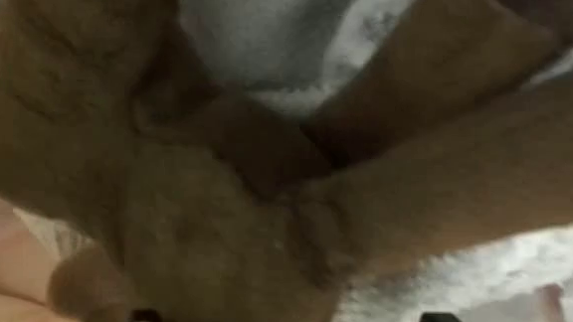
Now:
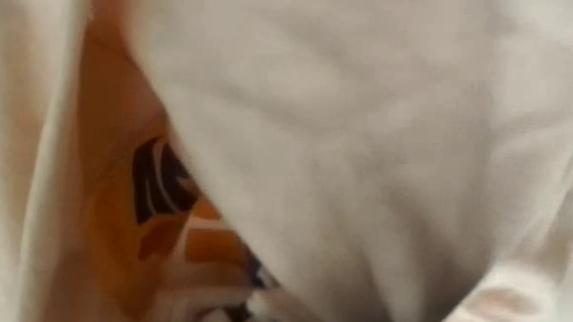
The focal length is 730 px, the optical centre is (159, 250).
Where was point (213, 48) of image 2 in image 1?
out of view
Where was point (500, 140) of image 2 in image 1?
out of view
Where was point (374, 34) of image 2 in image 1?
out of view
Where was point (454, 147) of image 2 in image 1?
out of view
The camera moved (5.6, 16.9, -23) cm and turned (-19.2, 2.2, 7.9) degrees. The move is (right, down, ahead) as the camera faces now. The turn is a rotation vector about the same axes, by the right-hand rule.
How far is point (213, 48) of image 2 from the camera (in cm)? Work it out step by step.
In image 1: out of view, so can't triangulate
Estimated depth ≈ 13.6 cm
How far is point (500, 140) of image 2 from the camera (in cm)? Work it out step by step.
In image 1: out of view, so can't triangulate
Estimated depth ≈ 12.9 cm
